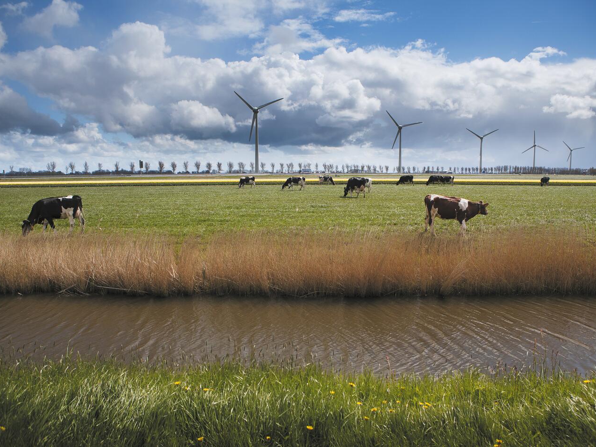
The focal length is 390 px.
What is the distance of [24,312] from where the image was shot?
12.0 meters

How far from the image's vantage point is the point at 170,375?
6.60 meters

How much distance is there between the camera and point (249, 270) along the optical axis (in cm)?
1341

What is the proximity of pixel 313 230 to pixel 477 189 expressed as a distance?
53897 millimetres

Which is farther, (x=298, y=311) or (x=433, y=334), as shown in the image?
(x=298, y=311)

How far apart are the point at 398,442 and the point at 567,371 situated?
5241mm

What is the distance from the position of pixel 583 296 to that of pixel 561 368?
6.60m

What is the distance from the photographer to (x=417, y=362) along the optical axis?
27.4 ft

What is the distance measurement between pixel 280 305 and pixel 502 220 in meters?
19.0

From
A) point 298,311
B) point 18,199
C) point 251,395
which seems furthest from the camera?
point 18,199

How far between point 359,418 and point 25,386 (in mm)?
4694

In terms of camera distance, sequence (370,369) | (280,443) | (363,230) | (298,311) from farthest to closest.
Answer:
1. (363,230)
2. (298,311)
3. (370,369)
4. (280,443)

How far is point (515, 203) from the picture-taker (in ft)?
124

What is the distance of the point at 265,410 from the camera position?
4.82m

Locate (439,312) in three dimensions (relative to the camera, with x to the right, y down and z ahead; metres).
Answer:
(4.25, 2.69, 11.62)

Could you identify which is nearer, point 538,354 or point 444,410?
point 444,410

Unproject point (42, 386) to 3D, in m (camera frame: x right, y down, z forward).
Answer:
(-3.63, 2.33, 5.63)

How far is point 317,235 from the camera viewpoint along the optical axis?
609 inches

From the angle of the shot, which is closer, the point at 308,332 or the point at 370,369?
the point at 370,369

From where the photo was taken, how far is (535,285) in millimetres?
13200

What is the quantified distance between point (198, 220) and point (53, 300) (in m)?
14.1

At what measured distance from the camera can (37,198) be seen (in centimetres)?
4792

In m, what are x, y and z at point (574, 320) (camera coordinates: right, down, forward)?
(7.76, 2.73, 10.79)
